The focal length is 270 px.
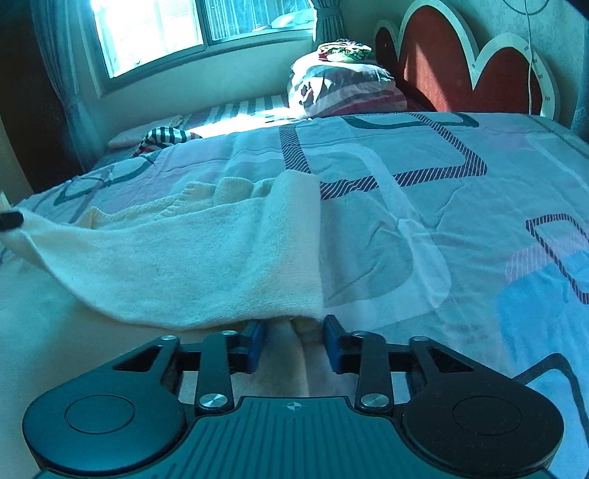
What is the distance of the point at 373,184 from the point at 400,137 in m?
0.132

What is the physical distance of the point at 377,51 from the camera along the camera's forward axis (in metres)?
1.398

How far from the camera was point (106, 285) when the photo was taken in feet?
0.549

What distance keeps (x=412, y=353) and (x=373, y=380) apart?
22 millimetres

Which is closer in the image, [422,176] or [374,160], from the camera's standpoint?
[422,176]

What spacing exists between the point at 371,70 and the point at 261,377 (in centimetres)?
131.2

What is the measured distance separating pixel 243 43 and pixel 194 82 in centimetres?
43.3

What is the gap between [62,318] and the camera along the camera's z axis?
156 millimetres

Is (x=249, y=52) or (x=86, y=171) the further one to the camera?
(x=86, y=171)

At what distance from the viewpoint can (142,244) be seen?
19.7 cm

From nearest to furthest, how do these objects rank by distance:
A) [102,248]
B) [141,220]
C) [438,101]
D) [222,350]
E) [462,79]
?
1. [222,350]
2. [102,248]
3. [141,220]
4. [462,79]
5. [438,101]

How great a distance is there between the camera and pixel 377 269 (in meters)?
0.188

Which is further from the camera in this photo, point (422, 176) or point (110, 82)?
point (110, 82)

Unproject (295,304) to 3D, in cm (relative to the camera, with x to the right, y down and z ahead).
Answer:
(0.0, 2.5, 13.5)

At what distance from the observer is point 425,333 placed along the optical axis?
14.8 cm

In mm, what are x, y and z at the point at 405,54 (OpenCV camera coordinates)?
(598, -1073, 1097)

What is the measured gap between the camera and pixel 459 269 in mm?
175

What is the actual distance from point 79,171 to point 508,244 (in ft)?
8.192

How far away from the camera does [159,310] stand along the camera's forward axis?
15.4 cm

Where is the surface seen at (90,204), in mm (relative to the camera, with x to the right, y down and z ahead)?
(-312, -77, 331)

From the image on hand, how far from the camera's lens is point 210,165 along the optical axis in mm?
337

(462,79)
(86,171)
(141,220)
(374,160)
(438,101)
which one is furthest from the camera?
(86,171)

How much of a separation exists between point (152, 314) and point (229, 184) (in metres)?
0.164
